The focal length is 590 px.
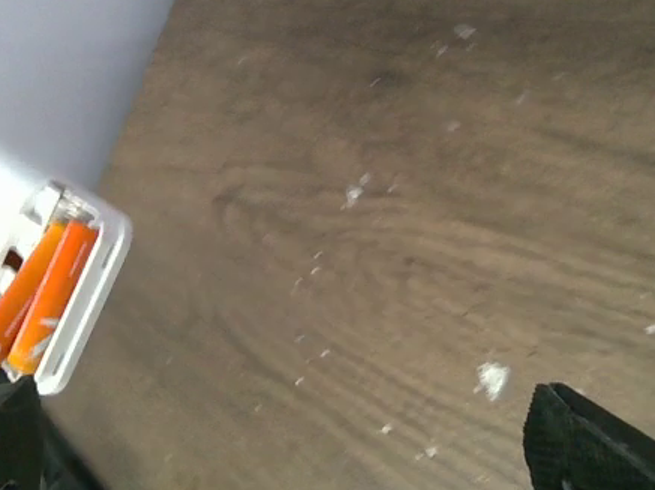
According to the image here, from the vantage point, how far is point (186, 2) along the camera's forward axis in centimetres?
62.6

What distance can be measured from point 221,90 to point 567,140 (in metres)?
0.331

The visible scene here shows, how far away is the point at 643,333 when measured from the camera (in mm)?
308

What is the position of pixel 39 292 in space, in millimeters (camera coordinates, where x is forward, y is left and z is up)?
(153, 77, -13)

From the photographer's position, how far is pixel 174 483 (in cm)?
48.2

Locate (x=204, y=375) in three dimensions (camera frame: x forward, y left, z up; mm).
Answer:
(488, 102, -108)

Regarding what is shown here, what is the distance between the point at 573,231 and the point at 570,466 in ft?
0.906

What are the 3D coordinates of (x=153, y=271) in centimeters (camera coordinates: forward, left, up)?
(55.8, 16.8, -2.6)

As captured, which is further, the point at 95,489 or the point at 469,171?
the point at 95,489

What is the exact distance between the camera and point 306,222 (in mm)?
456

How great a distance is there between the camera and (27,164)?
185mm

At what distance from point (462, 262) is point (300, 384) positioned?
14.8cm

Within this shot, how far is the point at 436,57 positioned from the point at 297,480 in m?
0.313

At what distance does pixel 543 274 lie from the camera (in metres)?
0.343

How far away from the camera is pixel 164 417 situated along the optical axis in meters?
0.506

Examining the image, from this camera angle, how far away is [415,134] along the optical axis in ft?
1.355

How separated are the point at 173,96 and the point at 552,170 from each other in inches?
15.92

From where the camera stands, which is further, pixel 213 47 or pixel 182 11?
pixel 182 11

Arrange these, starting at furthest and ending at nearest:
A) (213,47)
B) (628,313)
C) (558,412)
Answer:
1. (213,47)
2. (628,313)
3. (558,412)

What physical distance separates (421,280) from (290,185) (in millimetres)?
146

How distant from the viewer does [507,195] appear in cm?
36.5

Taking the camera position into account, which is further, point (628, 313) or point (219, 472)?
point (219, 472)

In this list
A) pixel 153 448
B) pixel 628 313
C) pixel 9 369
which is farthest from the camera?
pixel 153 448
